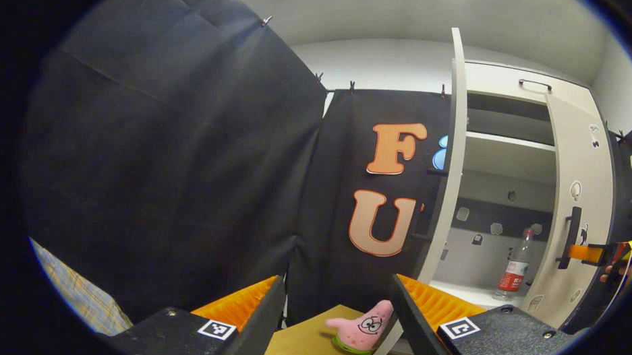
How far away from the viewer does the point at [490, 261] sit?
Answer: approx. 48.2 cm
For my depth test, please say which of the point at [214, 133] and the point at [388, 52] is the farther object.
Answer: the point at [388, 52]
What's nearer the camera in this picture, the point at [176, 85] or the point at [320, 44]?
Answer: the point at [176, 85]
